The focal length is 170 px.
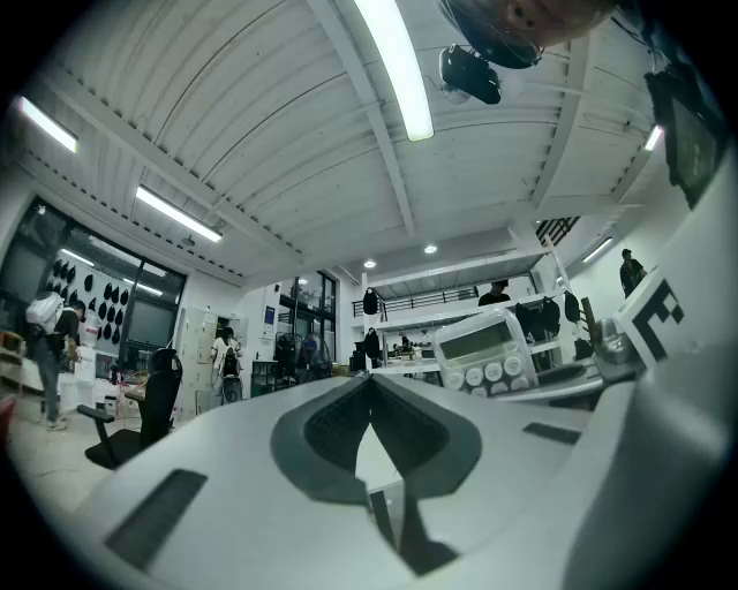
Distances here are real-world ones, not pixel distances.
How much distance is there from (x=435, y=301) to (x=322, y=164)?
7.041m

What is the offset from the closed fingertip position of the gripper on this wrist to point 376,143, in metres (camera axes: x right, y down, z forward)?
(0.062, -1.427, 1.198)

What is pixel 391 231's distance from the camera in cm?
249.1

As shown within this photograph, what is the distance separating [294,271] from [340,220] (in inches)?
55.06

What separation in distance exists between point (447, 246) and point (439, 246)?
1.052 ft

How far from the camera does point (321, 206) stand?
200.5 cm

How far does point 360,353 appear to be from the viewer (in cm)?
273.3

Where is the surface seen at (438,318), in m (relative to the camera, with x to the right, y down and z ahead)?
(0.605, 0.227, 1.435)

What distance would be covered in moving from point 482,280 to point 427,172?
1.404 metres

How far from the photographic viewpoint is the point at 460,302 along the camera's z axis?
278.53 inches

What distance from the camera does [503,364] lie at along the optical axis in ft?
0.431

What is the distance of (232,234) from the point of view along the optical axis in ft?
7.291

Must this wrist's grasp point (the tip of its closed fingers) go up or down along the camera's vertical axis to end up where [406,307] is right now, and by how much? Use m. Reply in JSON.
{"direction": "down", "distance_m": 0.609}

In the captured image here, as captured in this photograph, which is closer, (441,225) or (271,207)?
(271,207)

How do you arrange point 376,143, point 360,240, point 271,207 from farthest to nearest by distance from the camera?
point 360,240, point 271,207, point 376,143

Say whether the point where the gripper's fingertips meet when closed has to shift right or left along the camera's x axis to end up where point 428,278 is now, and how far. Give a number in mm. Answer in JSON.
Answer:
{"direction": "right", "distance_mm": 599}

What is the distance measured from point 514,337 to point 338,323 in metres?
7.425

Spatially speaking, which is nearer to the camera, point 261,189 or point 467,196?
point 261,189

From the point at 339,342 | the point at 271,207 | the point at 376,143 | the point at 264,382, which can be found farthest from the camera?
the point at 339,342

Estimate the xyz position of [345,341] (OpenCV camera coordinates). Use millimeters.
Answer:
(-1033, 2166, 7417)

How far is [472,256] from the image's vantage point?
588.8 cm

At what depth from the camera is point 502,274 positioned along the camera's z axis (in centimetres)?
173.6

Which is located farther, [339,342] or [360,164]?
[339,342]

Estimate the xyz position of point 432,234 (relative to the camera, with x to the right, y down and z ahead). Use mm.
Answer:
(898, -815, 2289)

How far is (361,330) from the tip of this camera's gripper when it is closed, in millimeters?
8328

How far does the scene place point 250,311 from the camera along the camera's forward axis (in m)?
3.688

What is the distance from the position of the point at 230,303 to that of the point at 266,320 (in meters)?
1.094
